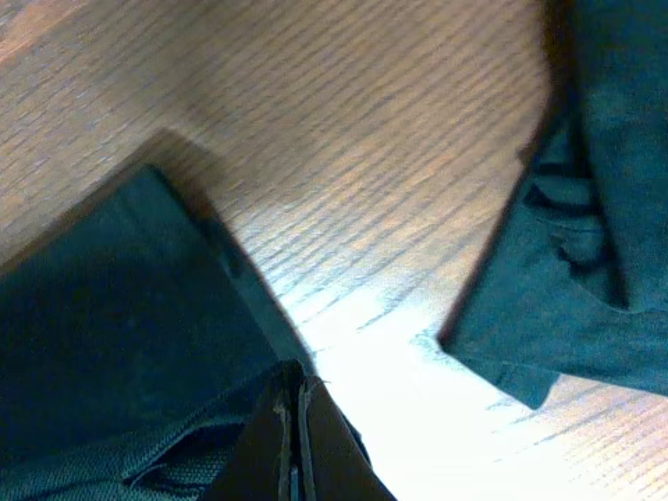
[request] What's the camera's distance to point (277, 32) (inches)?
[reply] Roughly 6.6 in.
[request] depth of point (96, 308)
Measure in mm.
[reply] That's 177 mm.
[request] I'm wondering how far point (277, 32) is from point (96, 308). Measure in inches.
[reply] The distance is about 5.1 in.
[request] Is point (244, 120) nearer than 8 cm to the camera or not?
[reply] No
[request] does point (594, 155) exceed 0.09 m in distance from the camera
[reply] Yes
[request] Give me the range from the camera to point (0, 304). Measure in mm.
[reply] Point (0, 304) sits about 171 mm away.
